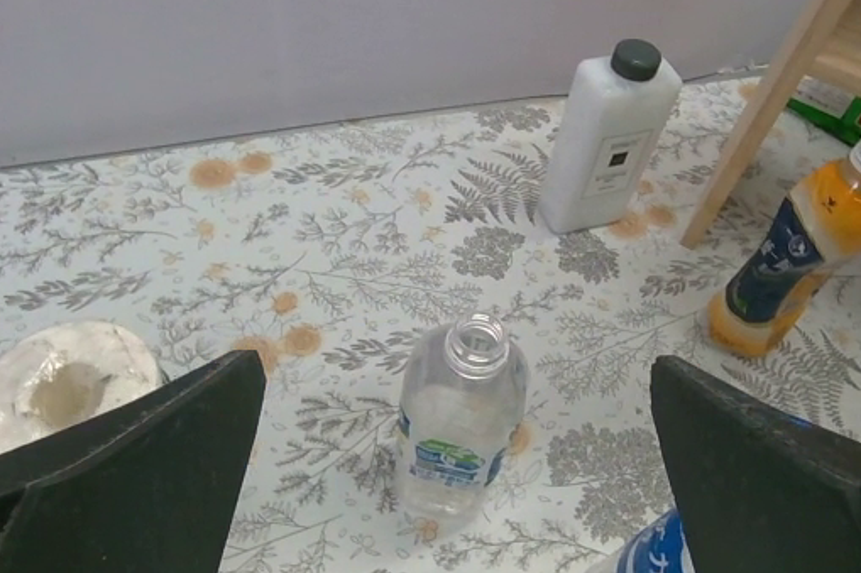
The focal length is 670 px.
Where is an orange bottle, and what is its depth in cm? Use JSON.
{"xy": [833, 215], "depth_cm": 42.3}
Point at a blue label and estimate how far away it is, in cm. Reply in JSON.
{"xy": [787, 256], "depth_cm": 46.0}
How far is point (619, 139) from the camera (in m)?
0.526
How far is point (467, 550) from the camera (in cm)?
44.3
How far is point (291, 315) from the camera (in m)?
0.533
